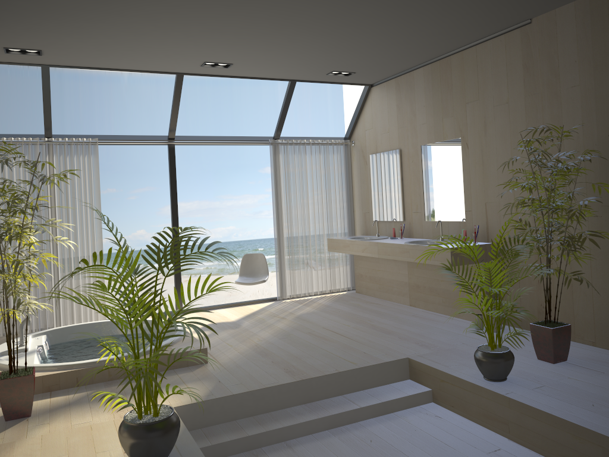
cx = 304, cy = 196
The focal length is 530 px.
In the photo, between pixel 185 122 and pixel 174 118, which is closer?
pixel 174 118

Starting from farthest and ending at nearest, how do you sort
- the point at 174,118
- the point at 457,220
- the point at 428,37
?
the point at 174,118, the point at 457,220, the point at 428,37

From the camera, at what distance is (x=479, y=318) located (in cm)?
363

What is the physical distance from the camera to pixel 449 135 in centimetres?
558

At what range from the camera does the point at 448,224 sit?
5661 mm

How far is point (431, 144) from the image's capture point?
5.86m

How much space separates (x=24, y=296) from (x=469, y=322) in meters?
3.93

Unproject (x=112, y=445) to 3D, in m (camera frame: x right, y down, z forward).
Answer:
(-1.03, 1.34, 2.84)

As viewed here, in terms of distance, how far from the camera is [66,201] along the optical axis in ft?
18.9

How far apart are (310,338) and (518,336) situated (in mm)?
1833

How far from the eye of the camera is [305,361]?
13.7 ft

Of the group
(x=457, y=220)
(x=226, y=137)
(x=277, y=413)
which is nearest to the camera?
(x=277, y=413)

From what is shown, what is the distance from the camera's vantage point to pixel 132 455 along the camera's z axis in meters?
2.53

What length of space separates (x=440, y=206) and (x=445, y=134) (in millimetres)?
788

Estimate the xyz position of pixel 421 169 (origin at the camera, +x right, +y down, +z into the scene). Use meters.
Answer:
(1.34, -0.31, 6.02)

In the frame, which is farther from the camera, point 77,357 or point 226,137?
point 226,137

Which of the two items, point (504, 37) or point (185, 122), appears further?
point (185, 122)

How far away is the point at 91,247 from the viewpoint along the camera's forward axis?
19.3 feet

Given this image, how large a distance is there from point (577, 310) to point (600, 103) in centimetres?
167

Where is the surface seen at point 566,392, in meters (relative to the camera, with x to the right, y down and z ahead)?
(1.62, 1.21, 3.26)

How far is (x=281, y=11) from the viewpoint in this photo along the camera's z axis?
4105 mm

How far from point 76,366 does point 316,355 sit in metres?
1.84

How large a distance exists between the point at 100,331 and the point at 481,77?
457 cm
